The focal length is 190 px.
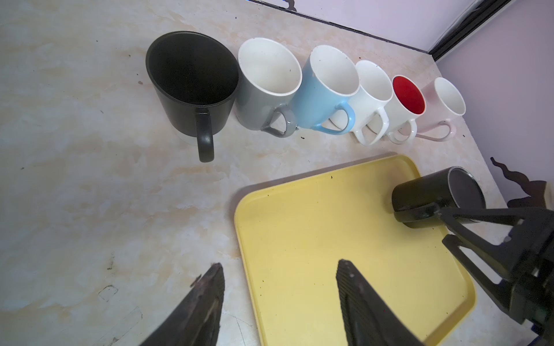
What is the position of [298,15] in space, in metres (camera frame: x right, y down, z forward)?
(0.049, -0.355, 0.486)

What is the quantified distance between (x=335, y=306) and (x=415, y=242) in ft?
0.643

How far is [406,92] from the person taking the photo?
0.383 m

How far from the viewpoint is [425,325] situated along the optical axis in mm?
297

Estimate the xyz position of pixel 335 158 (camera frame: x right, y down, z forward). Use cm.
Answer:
(10.0, -1.3, 34.8)

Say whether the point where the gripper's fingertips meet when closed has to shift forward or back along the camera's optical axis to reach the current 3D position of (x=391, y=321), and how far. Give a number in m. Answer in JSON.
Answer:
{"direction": "back", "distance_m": 0.032}

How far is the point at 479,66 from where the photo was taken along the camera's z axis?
60.3 cm

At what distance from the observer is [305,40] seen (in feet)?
1.414

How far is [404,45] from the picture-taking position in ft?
2.140

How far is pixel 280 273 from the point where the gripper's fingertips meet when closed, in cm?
17.3

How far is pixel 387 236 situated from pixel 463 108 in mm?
279

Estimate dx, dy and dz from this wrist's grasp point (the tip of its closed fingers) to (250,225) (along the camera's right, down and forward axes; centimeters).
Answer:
(-3.8, 2.4, 16.0)

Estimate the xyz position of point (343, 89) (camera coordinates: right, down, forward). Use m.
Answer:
(0.098, -0.109, 0.296)

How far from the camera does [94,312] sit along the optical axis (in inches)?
7.15

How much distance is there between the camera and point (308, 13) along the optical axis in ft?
1.629

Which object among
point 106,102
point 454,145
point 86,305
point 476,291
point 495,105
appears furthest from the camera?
point 495,105

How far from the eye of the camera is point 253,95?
0.227 meters

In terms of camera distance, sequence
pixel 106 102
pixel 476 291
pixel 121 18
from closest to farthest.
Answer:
pixel 106 102
pixel 121 18
pixel 476 291

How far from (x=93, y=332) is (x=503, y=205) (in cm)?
81.1

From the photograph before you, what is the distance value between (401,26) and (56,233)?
856 mm

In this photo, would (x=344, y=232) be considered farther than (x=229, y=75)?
Yes

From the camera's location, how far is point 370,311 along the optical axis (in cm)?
6.8

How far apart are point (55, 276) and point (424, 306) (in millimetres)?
472

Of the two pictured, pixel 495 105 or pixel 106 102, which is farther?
pixel 495 105

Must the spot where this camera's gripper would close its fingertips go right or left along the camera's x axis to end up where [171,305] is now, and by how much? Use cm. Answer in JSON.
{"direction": "left", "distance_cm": 11.3}

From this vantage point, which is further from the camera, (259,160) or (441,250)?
(441,250)

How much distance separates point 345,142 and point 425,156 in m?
0.226
